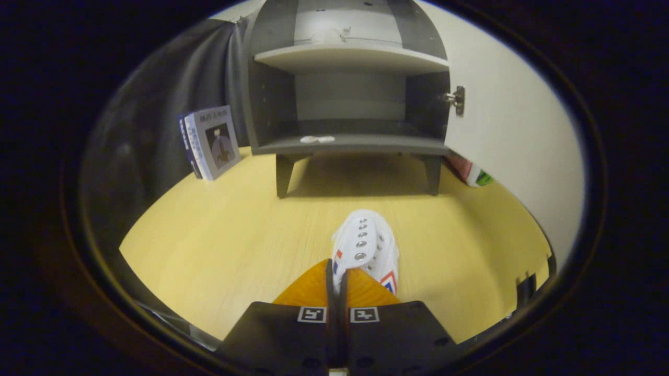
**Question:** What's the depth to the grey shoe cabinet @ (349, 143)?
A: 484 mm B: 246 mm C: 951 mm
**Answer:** B

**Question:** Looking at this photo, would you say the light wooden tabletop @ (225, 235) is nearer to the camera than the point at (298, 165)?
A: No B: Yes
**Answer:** B

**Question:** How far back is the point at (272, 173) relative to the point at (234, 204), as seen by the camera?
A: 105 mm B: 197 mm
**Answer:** A

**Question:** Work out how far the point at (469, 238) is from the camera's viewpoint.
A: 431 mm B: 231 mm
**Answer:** B

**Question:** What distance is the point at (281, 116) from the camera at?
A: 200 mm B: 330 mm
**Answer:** B

